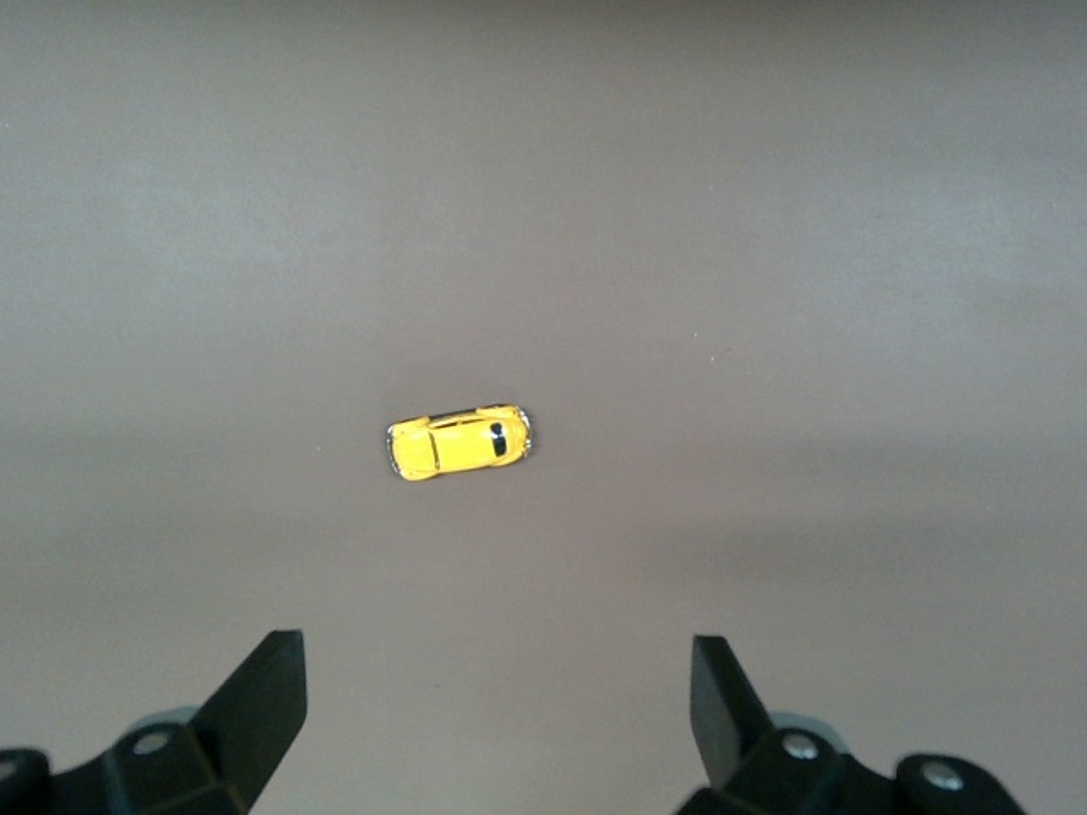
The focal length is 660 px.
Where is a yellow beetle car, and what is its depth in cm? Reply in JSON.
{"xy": [484, 437], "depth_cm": 49.5}
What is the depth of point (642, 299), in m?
0.510
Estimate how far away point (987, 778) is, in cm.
9.7
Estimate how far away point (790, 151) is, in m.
0.492
